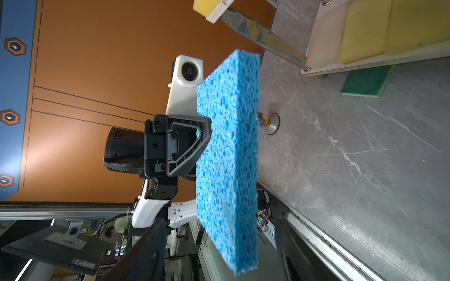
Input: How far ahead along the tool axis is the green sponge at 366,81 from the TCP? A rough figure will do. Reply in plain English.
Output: The gripper's remaining advance to be level with the green sponge at 366,81 is 28 centimeters.
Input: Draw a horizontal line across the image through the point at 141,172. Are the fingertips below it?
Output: Yes.
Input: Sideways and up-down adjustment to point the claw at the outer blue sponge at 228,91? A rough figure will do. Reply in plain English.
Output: The lateral and vertical move bringing the gripper in line with the outer blue sponge at 228,91 is 1 centimeter to the right and 7 centimeters up.
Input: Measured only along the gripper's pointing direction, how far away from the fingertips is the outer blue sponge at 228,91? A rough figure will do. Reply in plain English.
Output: The forward distance from the fingertips along the tool axis to the outer blue sponge at 228,91 is 4 centimeters.
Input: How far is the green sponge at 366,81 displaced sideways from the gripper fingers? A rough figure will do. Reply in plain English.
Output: I need to move sideways to line up with the green sponge at 366,81, and the move is 31 centimeters to the right.
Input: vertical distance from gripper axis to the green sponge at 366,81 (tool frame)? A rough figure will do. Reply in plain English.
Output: In the eye-in-hand camera, the up/down gap between the gripper's aim and the green sponge at 366,81 is 4 centimeters up.
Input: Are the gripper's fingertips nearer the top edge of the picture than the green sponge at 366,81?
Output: No.
